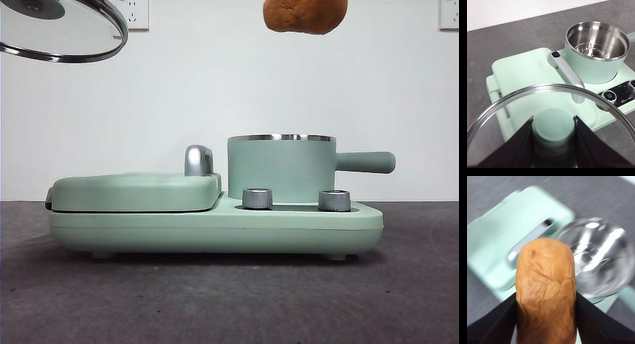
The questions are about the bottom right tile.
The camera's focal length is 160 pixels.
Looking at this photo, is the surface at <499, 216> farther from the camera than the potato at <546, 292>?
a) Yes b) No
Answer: a) Yes
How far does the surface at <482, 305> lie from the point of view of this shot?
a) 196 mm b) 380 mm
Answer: b) 380 mm
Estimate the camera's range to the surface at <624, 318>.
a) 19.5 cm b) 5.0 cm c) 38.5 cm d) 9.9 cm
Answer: c) 38.5 cm
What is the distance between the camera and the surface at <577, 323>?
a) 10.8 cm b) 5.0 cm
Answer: a) 10.8 cm
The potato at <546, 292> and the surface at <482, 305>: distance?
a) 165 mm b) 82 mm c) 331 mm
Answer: c) 331 mm
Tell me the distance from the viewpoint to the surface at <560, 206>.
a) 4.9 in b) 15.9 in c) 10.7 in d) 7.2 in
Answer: b) 15.9 in
